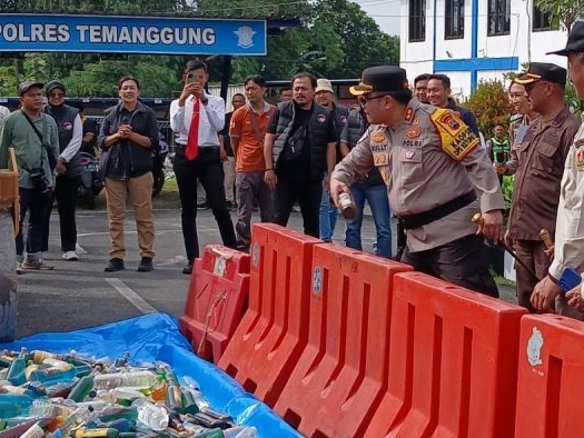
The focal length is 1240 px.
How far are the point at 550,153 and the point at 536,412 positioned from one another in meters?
2.92

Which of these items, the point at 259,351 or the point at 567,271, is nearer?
the point at 567,271

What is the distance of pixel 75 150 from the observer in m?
13.5

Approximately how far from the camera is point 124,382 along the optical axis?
7401 millimetres

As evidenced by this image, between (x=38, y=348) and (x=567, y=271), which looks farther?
(x=38, y=348)

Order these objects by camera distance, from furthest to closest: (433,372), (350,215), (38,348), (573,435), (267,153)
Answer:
(267,153) > (38,348) > (350,215) > (433,372) > (573,435)

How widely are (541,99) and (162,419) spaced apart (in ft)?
9.43

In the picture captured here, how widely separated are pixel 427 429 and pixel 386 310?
2.37ft

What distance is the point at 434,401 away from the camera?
5282 mm

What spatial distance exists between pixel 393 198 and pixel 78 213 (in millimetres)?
12556

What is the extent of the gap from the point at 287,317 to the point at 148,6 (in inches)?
1545

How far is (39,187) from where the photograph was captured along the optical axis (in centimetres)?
1268

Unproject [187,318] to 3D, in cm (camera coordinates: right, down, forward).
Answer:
(-75, 71, 882)

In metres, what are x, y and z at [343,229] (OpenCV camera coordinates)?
(0.69, 0.14, 16.89)

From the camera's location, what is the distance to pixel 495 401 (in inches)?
188

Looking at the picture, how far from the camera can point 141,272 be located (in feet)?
41.3

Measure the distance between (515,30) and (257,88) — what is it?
25.7 meters

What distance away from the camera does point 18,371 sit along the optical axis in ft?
24.8

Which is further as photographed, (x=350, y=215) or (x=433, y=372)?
(x=350, y=215)

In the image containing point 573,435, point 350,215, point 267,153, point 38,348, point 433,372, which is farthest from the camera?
point 267,153

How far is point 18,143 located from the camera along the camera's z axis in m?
12.3

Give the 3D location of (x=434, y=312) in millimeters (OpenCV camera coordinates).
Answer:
(605, 400, 5304)

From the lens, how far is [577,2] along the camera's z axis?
13.3 m
